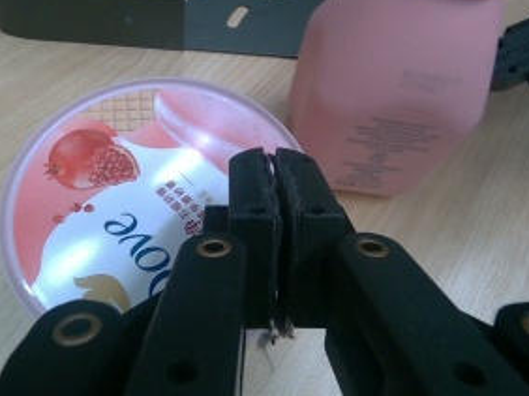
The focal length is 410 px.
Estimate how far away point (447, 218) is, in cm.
21.1
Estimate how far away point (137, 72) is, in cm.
24.2
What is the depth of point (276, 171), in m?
0.103
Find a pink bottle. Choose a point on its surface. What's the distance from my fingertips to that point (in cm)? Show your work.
Where the fingertips would meet: at (265, 198), depth ≈ 11.4 cm
Pink bottle: at (394, 72), depth ≈ 14.4 cm
Ahead = object depth − fingertip depth = 14.4 − 11.4 = 3.0 cm
Right of the fingertips ≈ 4.8 cm
Down from the fingertips ≈ -4.3 cm
Distance = √(ahead² + right² + down²) = √(3.0² + 4.8² + (-4.3)²) = 7.1 cm
